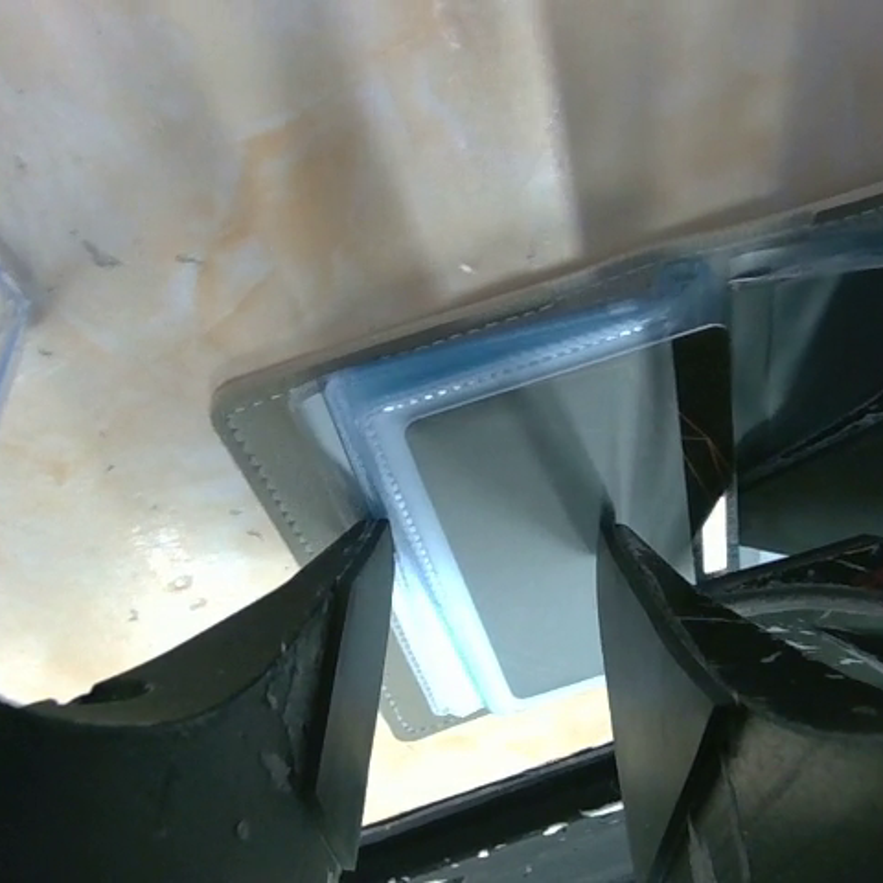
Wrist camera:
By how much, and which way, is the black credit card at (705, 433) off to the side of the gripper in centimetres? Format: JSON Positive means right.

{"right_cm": 3.9}

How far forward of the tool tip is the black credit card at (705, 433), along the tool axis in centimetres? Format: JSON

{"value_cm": 1.2}

